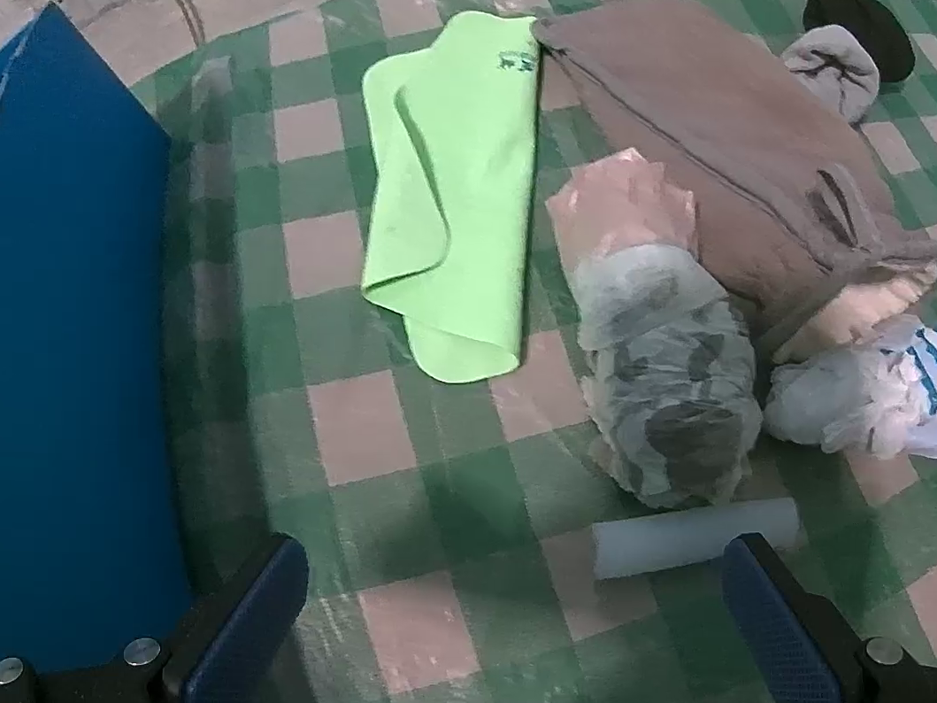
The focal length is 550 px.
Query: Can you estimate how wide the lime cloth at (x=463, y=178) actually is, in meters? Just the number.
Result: 0.063
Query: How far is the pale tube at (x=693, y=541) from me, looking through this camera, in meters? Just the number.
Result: 0.158
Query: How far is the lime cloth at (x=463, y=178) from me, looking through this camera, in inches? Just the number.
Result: 8.3
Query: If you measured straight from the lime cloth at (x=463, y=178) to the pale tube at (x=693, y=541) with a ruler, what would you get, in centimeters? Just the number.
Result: 16.2
